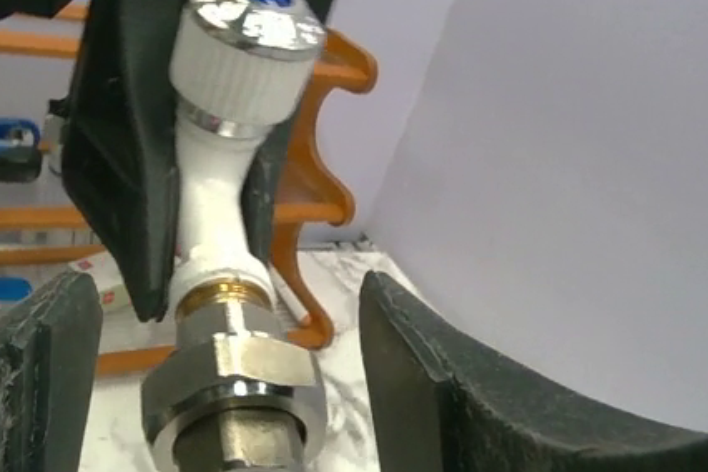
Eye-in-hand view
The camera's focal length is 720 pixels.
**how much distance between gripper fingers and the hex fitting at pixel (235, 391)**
From the fingertips, the distance to the hex fitting at pixel (235, 391) comes to 2.1 centimeters.

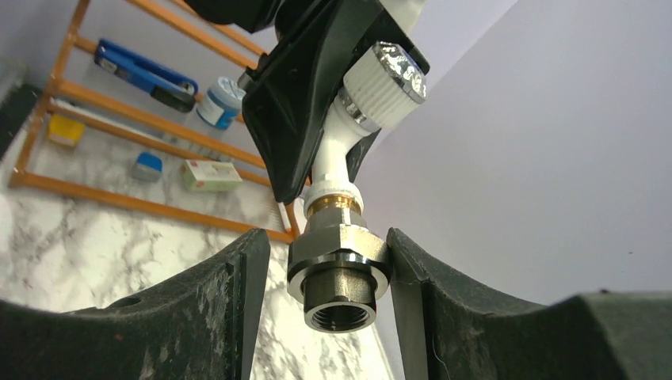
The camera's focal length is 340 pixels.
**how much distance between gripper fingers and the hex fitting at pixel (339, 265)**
From the fingertips, the distance to the hex fitting at pixel (339, 265) comes to 3.2 centimeters.

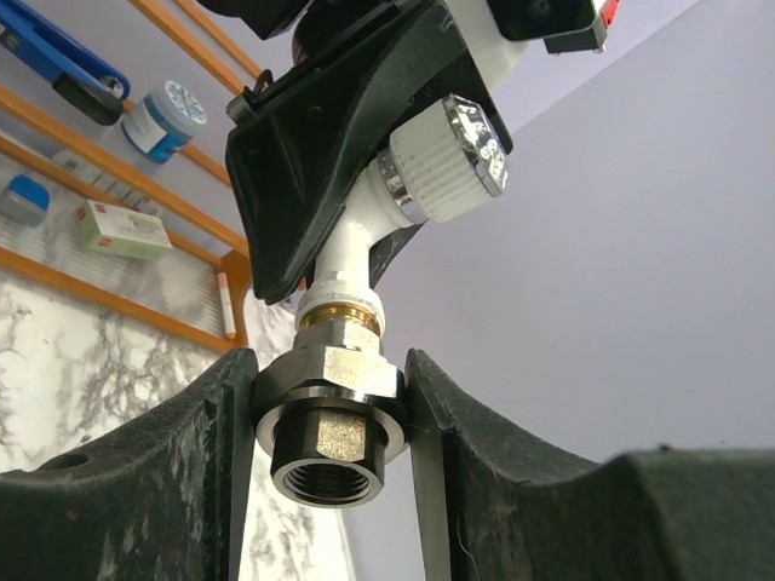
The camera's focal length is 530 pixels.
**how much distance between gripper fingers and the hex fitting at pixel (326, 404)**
From the fingertips, the distance to the hex fitting at pixel (326, 404) comes to 2.9 centimeters.

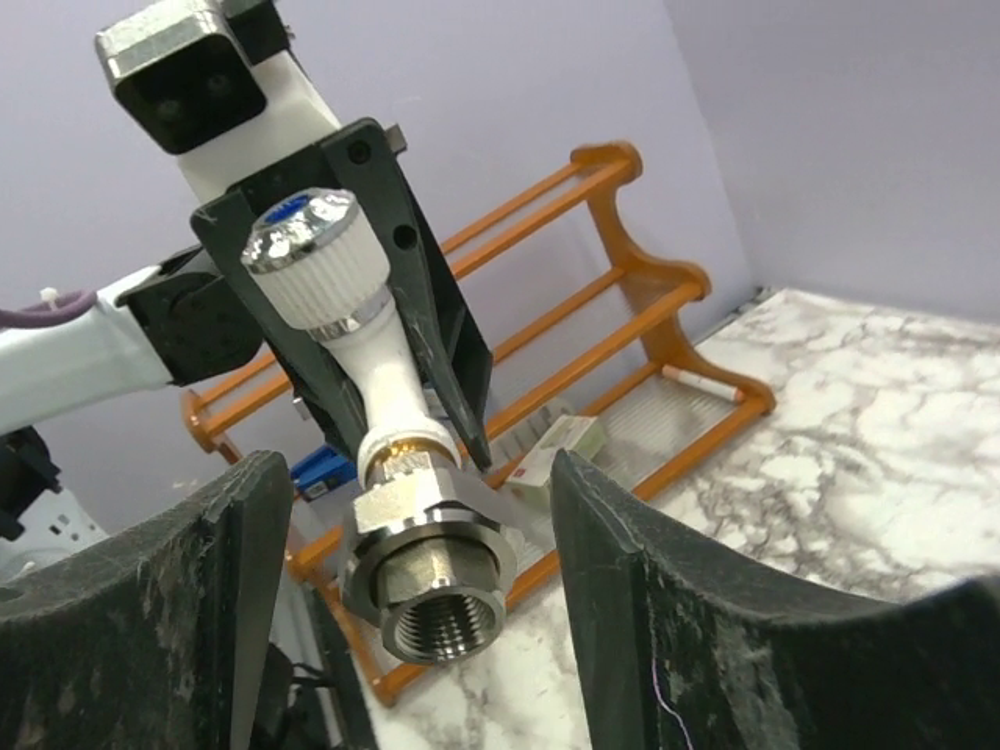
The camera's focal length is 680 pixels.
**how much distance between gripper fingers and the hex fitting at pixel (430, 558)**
From the fingertips, the distance to the hex fitting at pixel (430, 558) comes to 2.2 centimeters.

